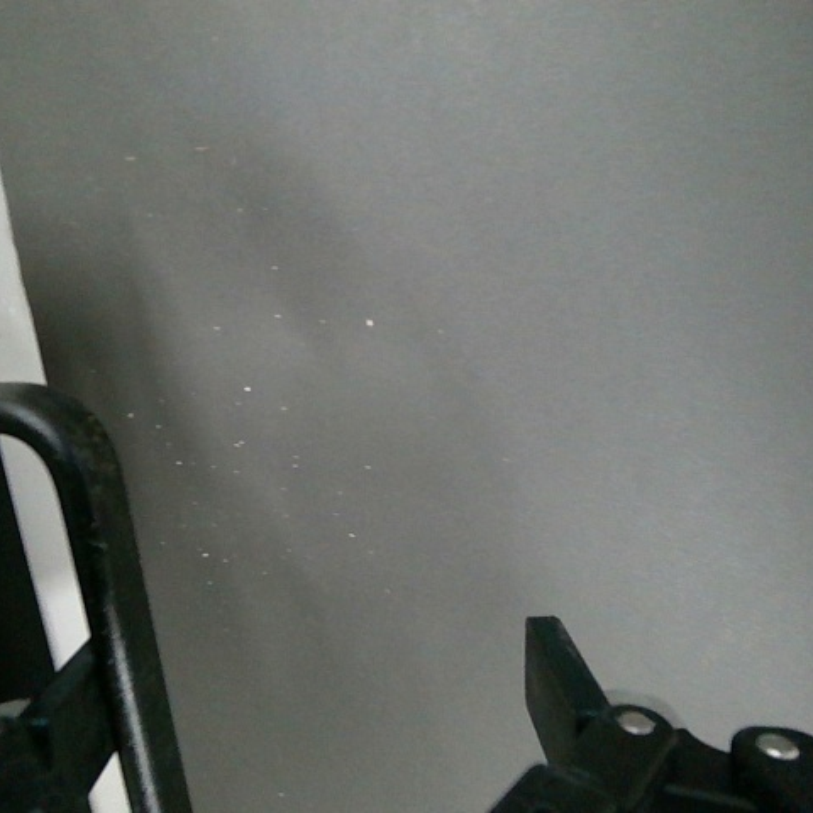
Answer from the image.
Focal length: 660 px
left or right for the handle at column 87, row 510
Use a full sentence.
To bring the tool in line with the handle at column 87, row 510, nudge it left.
